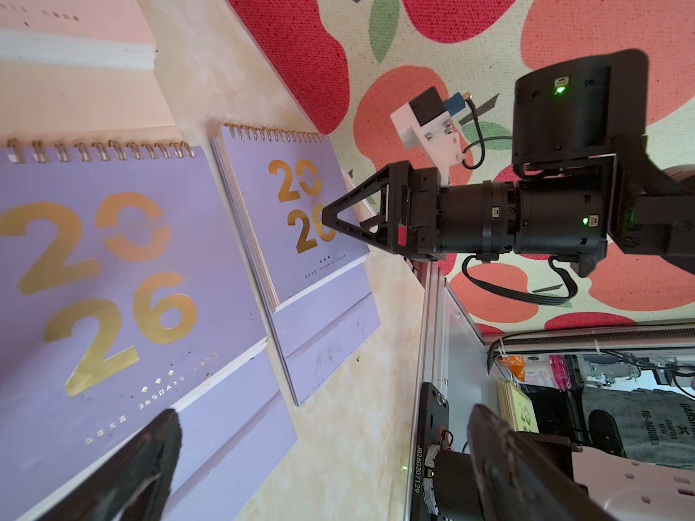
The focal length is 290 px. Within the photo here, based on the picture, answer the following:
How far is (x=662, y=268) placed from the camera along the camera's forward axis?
0.460 metres

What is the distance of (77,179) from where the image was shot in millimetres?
142

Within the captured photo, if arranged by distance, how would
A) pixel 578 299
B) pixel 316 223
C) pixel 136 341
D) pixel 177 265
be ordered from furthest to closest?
pixel 578 299
pixel 316 223
pixel 177 265
pixel 136 341

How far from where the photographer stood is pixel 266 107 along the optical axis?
0.897ft

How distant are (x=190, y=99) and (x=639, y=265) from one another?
0.608m

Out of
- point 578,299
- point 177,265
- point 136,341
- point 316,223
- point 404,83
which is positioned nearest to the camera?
point 136,341

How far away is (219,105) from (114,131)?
0.292ft

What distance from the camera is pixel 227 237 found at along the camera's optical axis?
0.211m

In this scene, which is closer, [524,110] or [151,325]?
[151,325]

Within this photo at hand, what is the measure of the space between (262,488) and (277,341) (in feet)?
0.300

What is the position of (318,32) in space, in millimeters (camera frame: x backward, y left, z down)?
(-331, 35, -248)

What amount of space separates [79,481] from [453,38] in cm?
43.1

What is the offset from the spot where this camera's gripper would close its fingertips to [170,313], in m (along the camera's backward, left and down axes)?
(-0.073, 0.099, -0.019)

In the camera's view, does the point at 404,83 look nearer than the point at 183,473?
No

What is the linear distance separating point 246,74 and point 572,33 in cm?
30.8

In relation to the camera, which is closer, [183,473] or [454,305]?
[183,473]

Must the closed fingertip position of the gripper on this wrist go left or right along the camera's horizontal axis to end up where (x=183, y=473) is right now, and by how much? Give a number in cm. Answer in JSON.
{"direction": "left", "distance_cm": 8.4}

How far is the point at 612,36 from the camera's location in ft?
0.943

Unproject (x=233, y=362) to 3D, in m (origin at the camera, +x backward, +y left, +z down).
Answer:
(-0.195, 0.080, 0.066)

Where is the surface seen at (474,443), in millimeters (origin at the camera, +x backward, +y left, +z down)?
(-97, -39, 54)

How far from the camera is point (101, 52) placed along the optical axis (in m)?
0.159

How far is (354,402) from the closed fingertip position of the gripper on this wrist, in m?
0.213

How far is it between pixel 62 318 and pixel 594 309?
712mm

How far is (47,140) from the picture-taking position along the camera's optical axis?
135mm

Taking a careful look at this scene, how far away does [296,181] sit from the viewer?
0.927ft

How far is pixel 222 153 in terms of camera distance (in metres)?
0.221

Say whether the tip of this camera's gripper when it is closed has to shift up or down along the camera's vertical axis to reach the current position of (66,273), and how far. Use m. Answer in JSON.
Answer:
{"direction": "up", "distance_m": 0.042}
